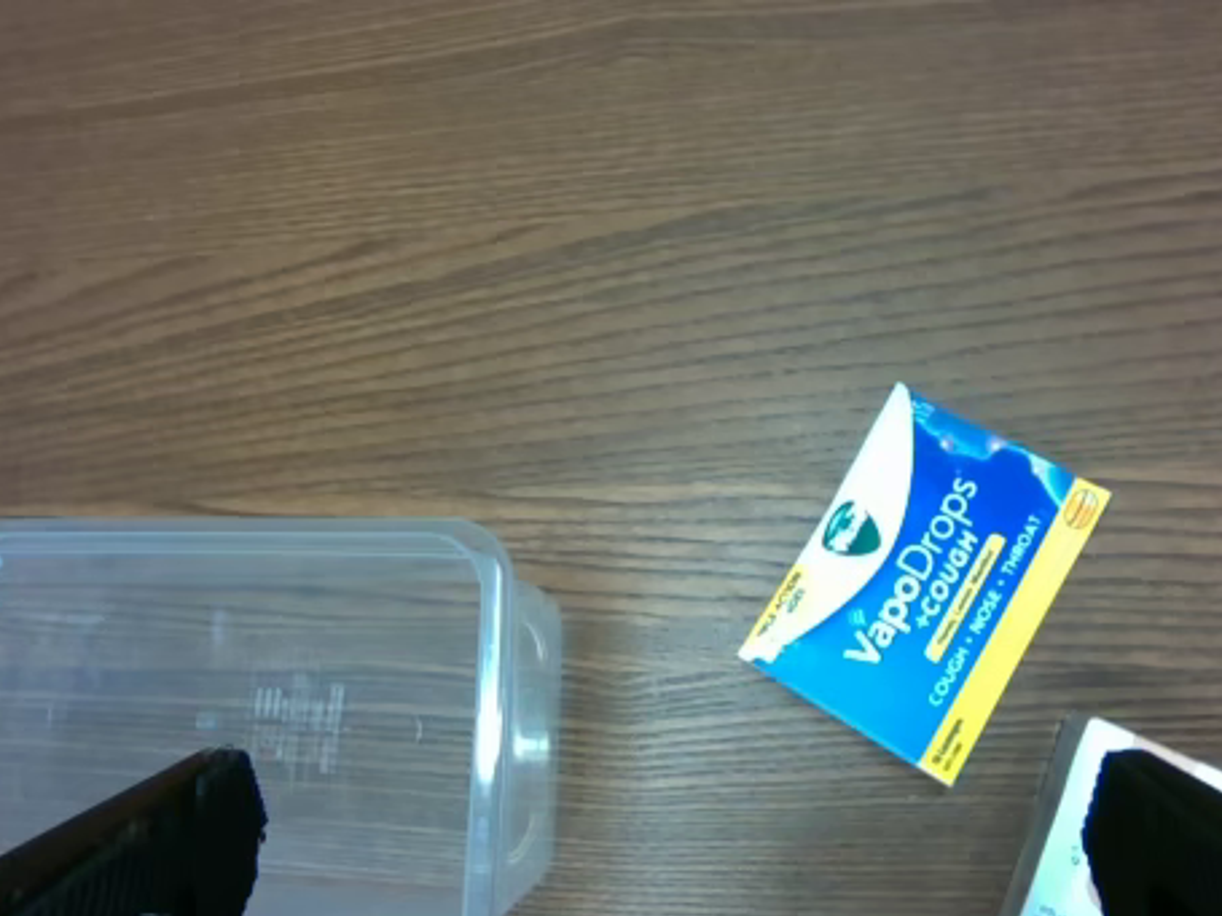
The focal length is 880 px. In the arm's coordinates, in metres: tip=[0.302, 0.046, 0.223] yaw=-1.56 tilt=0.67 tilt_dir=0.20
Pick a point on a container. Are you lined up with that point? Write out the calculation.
Container: at (44, 654)
Spot straight below the gripper: (760, 717)
Error right in the picture ~ -0.310 m
Error up in the picture ~ 0.022 m
Picture right, in the arm's axes = (cos(yaw), sin(yaw)) = (cos(-1.56), sin(-1.56)) = (0.011, -1.000)
Picture up, in the arm's axes = (-sin(yaw), cos(yaw)) = (1.000, 0.011)
Move = error right * picture right + error up * picture up = -0.310 * (0.011, -1.000) + 0.022 * (1.000, 0.011) = (0.019, 0.310) m
Goal = tip + move = (0.302, 0.046) + (0.019, 0.310) = (0.321, 0.356) m
Length of the move = sqrt(0.019**2 + 0.310**2) = 0.311 m
Lined up (within 0.02 m)? 0.311 >= 0.02, so no
